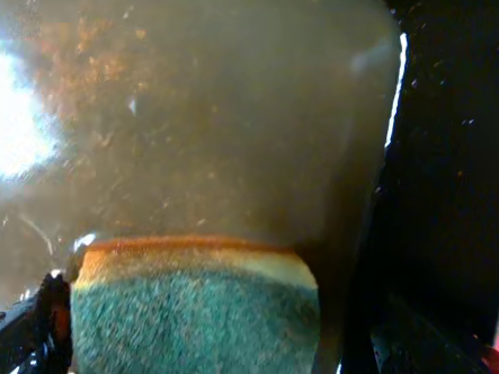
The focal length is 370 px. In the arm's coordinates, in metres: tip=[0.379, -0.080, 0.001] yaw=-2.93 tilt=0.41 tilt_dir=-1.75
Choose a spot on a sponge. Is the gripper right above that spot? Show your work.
Sponge: at (194, 313)
Where the gripper would land: (220, 301)
Gap right in the image ≈ -0.007 m
Gap up in the image ≈ 0.000 m
Image right, in the arm's axes = (cos(yaw), sin(yaw)) = (cos(-2.93), sin(-2.93)) = (-0.978, -0.210)
Image up, in the arm's axes = (-sin(yaw), cos(yaw)) = (0.210, -0.978)
Move = gap right · image right + gap up · image up = -0.007 · (-0.978, -0.210) + 0.000 · (0.210, -0.978) = (0.007, 0.001) m
New position = tip + move = (0.379, -0.080) + (0.007, 0.001) = (0.386, -0.079) m
Distance to move = √(0.007² + 0.001²) = 0.007 m
Lined up (within 0.02 m)? 0.007 < 0.02, so yes
